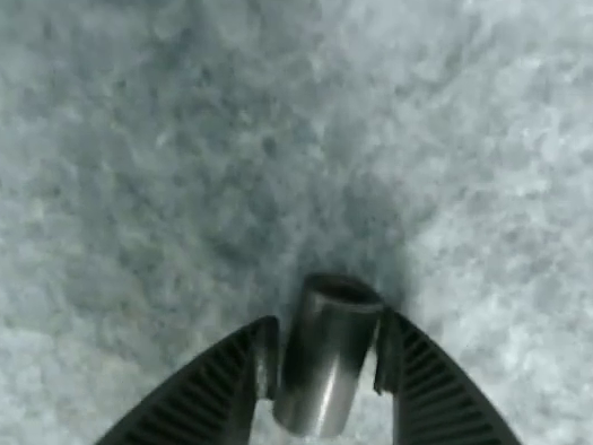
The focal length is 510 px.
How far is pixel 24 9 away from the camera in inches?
4.27

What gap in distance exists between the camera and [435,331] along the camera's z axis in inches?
4.59

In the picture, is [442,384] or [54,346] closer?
[442,384]

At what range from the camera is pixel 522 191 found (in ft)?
0.351

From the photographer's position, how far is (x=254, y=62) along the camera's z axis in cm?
10.6

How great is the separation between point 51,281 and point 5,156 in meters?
0.030

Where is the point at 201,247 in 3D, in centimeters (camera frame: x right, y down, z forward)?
(-2.2, 0.6, 11.7)

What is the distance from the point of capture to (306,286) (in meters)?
0.113

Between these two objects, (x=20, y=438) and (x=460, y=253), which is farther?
(x=20, y=438)

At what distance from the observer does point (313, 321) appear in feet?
0.356

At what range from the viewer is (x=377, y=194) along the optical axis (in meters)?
0.110

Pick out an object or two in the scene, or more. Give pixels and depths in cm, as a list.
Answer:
- dark metal sleeve (328, 352): 10.8 cm

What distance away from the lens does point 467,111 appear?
104 millimetres

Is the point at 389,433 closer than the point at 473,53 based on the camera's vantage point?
No

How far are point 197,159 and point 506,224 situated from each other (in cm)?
6.9

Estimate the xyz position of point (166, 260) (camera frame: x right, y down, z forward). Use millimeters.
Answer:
(-30, 9, 119)

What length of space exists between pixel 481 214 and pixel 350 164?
0.030m
